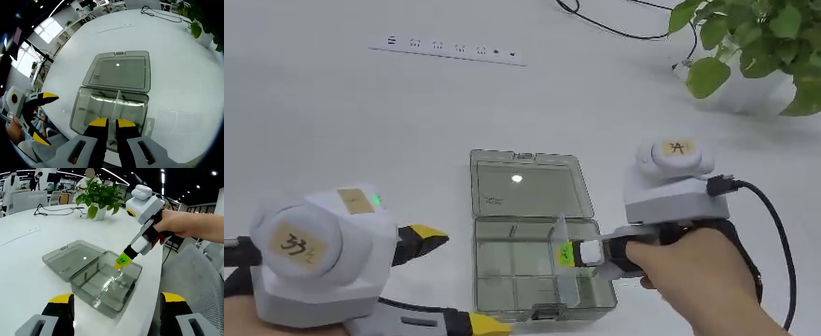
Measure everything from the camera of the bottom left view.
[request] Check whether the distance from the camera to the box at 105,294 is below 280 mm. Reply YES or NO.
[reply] YES.
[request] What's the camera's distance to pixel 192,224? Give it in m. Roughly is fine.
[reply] 0.15 m.
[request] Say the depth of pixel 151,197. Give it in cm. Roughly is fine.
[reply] 18 cm.
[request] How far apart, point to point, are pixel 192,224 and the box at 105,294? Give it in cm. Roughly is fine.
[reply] 25 cm.
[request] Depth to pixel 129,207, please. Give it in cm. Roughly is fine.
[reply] 20 cm.
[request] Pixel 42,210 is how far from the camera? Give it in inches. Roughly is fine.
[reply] 28 in.
